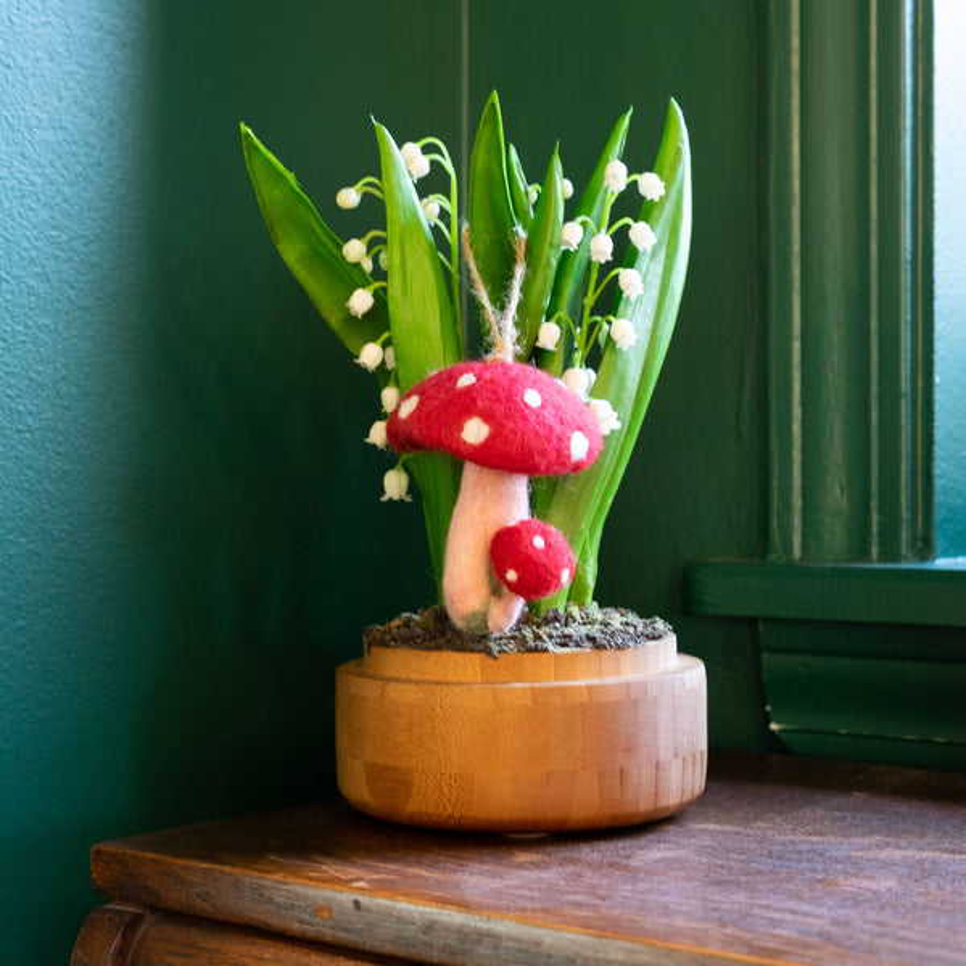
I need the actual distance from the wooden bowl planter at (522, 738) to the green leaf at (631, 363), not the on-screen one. 0.145 m
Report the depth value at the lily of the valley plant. 0.629 m
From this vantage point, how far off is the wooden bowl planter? 0.572 m
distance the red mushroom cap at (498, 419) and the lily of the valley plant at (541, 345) 0.074 m
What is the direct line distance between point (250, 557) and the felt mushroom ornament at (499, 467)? 0.154 m
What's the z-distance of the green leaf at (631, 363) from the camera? 0.641 m
